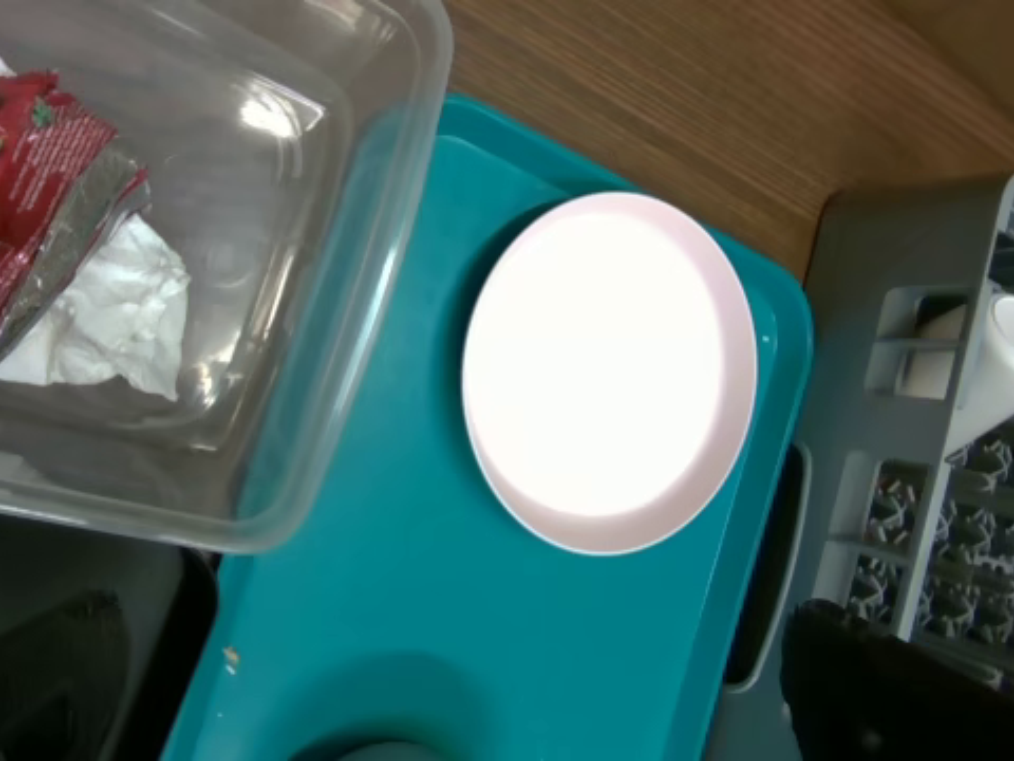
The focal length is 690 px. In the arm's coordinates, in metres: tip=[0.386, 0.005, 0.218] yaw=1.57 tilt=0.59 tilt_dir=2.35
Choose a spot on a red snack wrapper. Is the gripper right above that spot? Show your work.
Red snack wrapper: pixel (30, 189)
Spot straight below the gripper: (279, 470)
Offset right in the picture ≈ -0.068 m
Offset up in the picture ≈ 0.086 m
Picture right, in the arm's axes = (cos(yaw), sin(yaw)) = (cos(1.57), sin(1.57)) = (0.001, 1.000)
Picture up, in the arm's axes = (-sin(yaw), cos(yaw)) = (-1.000, 0.001)
Move = offset right × picture right + offset up × picture up = -0.068 × (0.001, 1.000) + 0.086 × (-1.000, 0.001) = (-0.086, -0.068) m
Goal = tip + move = (0.386, 0.005) + (-0.086, -0.068) = (0.300, -0.063) m
Distance to move = √((-0.086)² + (-0.068)²) = 0.110 m
Lined up (within 0.02 m)? 0.110 ≥ 0.02, so no
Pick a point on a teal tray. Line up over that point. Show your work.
Teal tray: pixel (425, 630)
Spot straight below the gripper: (279, 470)
Offset right in the picture ≈ 0.090 m
Offset up in the picture ≈ -0.105 m
Picture right, in the arm's axes = (cos(yaw), sin(yaw)) = (cos(1.57), sin(1.57)) = (0.001, 1.000)
Picture up, in the arm's axes = (-sin(yaw), cos(yaw)) = (-1.000, 0.001)
Move = offset right × picture right + offset up × picture up = 0.090 × (0.001, 1.000) + (-0.105) × (-1.000, 0.001) = (0.105, 0.090) m
Goal = tip + move = (0.386, 0.005) + (0.105, 0.090) = (0.491, 0.095) m
Distance to move = √(0.105² + 0.090²) = 0.138 m
Lined up to begin with (within 0.02 m)? 0.138 ≥ 0.02, so no
